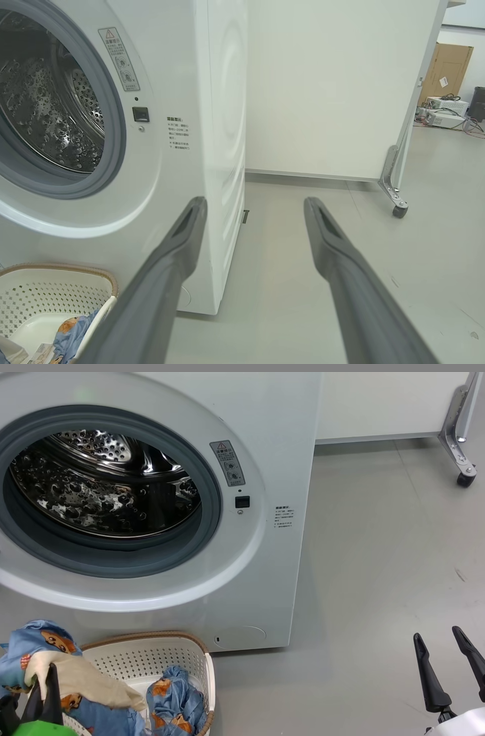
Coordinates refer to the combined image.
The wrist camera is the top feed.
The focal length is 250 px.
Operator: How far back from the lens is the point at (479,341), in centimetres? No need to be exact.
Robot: 51 cm.
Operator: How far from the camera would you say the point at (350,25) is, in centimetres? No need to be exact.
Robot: 87 cm.
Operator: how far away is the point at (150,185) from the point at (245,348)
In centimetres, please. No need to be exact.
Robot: 40 cm.
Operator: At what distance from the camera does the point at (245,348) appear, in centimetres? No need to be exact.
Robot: 51 cm.
